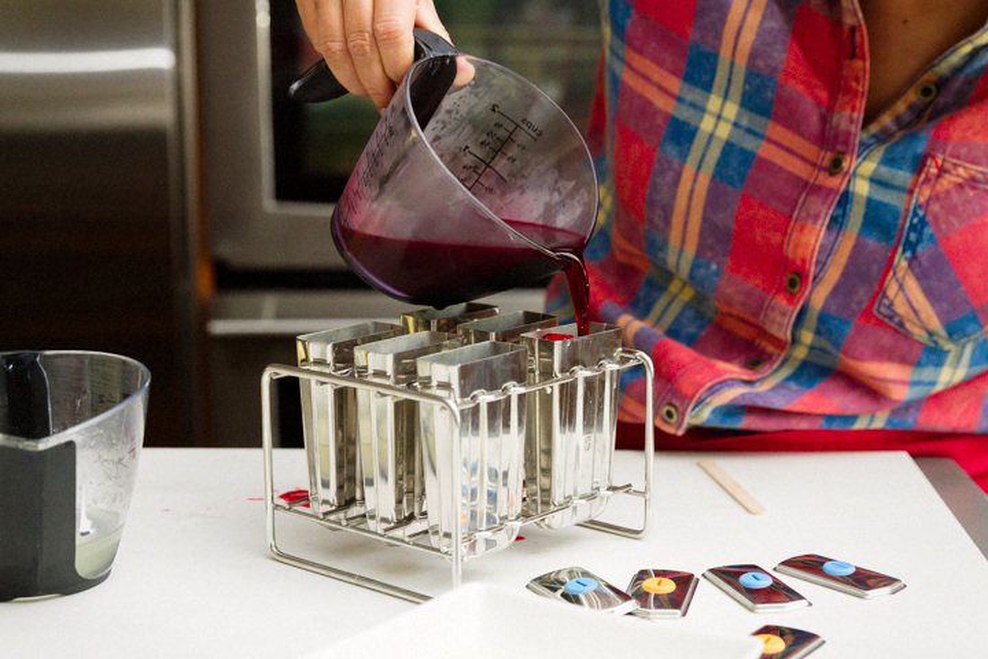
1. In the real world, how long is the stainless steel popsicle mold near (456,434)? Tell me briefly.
Roughly 18.4 centimeters at its longest.
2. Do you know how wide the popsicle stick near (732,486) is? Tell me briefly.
Roughly 0.8 centimeters.
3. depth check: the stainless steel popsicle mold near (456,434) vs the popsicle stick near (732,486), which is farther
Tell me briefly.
My answer is the popsicle stick.
